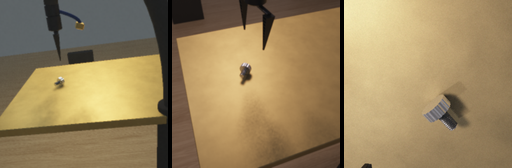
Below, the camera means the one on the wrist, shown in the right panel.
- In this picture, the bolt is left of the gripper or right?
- left
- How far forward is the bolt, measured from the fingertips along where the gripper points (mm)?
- 108 mm
